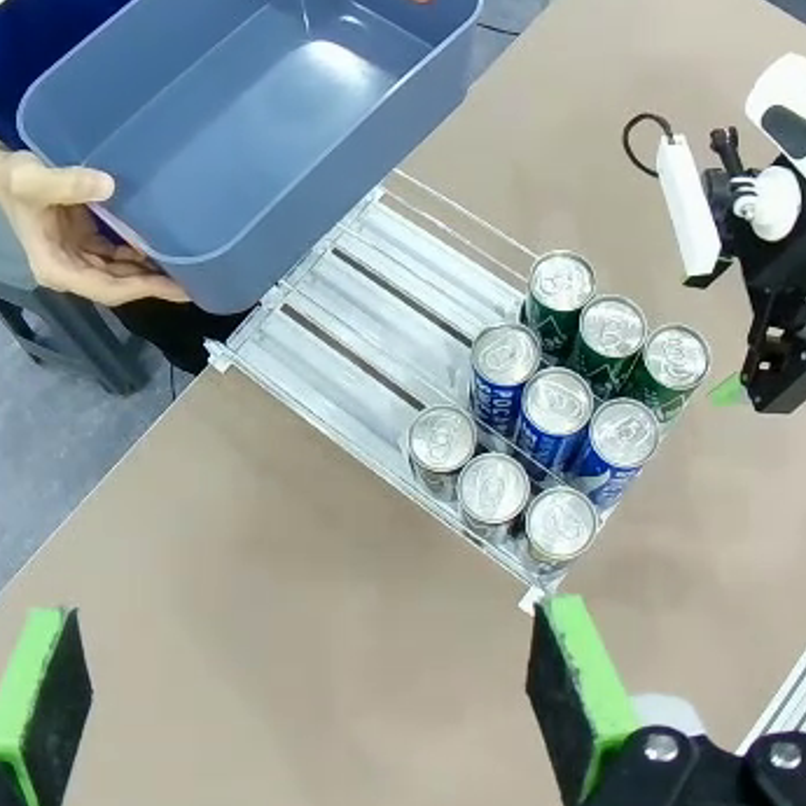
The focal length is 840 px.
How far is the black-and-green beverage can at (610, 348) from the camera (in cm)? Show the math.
Physical size ≈ 4.8 cm
Edge pixels: (577, 332), (634, 360)
Size in pixels = sqrt((634 - 577)^2 + (360 - 332)^2) = 64 px
Distance from the camera = focal length * physical size / size in pixels = 840 * 4.8 / 64 = 63.0 cm
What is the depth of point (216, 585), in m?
0.721
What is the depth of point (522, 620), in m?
0.667
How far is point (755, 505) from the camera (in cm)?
66.2
